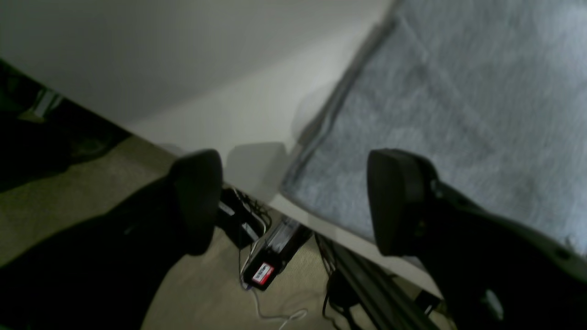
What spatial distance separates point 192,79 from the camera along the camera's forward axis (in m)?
0.14

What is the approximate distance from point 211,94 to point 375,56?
109 millimetres

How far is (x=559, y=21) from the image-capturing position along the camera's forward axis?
193 mm

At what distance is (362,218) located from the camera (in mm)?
193

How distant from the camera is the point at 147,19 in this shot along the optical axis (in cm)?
13.3

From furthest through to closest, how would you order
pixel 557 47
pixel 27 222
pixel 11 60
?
pixel 27 222
pixel 557 47
pixel 11 60

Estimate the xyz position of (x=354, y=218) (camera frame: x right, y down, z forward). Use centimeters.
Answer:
(4.3, 3.9, 19.1)

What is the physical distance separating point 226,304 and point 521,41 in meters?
1.02

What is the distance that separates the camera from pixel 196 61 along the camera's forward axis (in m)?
0.14

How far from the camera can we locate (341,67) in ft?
0.53

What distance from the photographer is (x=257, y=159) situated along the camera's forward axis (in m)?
0.16

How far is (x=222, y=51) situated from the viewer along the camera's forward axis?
5.66 inches

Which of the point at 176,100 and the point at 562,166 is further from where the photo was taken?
the point at 562,166

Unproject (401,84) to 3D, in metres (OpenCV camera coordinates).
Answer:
(0.072, -0.058, 0.174)

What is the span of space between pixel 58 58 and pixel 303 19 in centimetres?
13.5

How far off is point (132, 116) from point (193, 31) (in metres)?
0.06

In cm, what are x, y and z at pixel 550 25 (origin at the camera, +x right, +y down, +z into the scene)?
(19.9, -11.3, 19.2)

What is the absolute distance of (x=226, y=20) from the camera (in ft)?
0.46

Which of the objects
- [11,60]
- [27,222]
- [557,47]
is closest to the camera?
[11,60]

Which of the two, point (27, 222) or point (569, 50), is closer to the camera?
point (569, 50)

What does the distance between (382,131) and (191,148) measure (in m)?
0.13

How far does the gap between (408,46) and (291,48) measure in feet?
0.27
